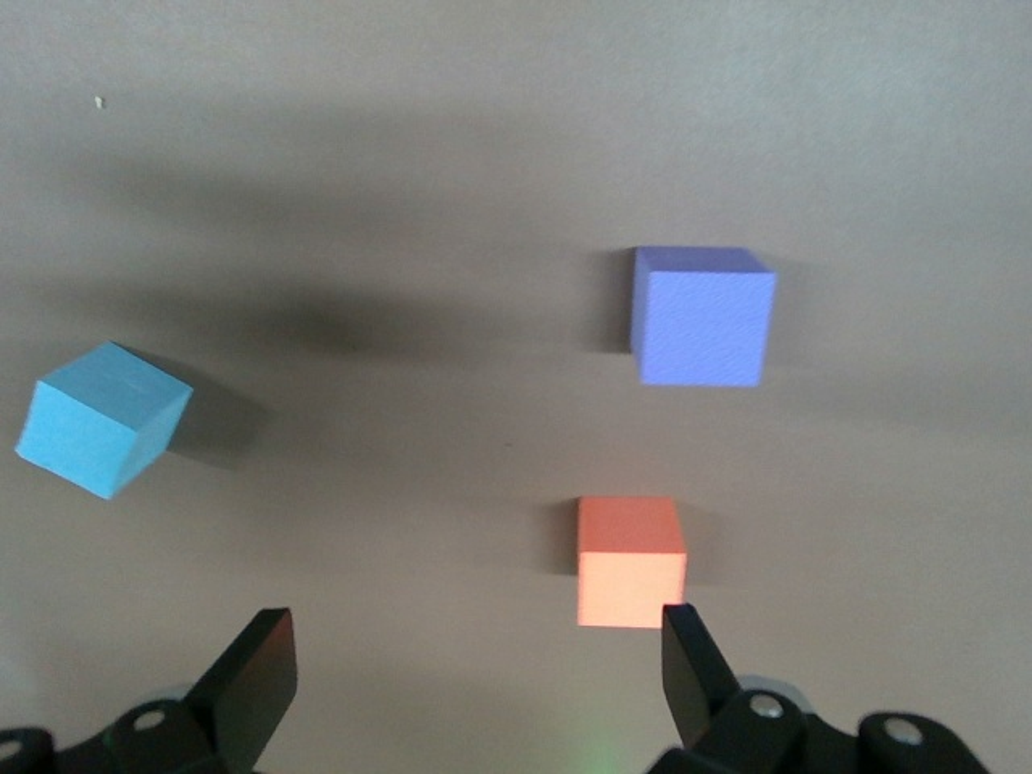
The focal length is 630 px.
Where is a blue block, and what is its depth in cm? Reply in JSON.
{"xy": [102, 416], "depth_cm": 35.3}
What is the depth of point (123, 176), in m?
0.36
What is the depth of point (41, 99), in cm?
34.1
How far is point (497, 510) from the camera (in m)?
0.44
